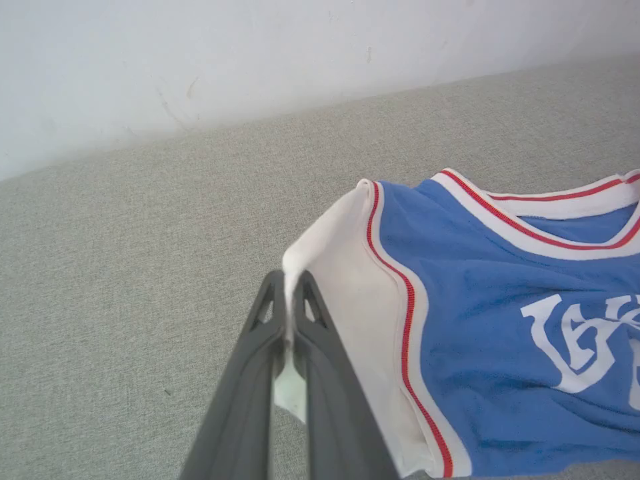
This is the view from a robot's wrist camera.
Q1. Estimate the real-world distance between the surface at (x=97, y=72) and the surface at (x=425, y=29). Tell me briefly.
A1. As the crow flies, the surface at (x=97, y=72) to the surface at (x=425, y=29) is 0.395m.

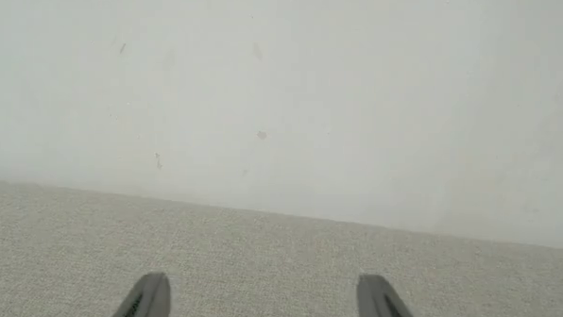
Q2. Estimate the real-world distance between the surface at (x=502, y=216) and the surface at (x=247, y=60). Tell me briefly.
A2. As the crow flies, the surface at (x=502, y=216) to the surface at (x=247, y=60) is 0.338m.

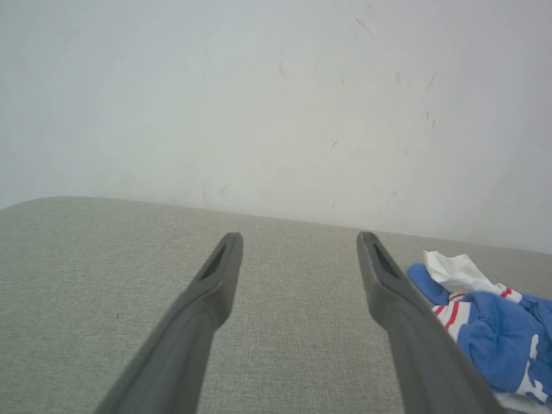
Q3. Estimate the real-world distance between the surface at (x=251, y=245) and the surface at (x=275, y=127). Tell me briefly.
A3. As the crow flies, the surface at (x=251, y=245) to the surface at (x=275, y=127) is 0.245m.

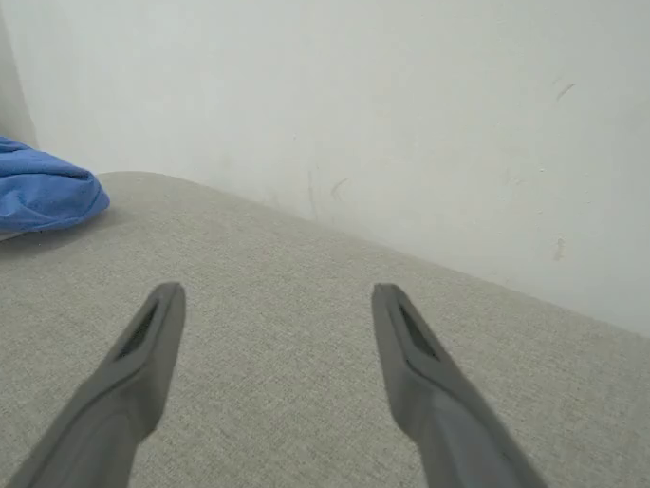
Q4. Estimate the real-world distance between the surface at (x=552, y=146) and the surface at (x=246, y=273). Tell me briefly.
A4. As the crow flies, the surface at (x=552, y=146) to the surface at (x=246, y=273) is 0.262m.

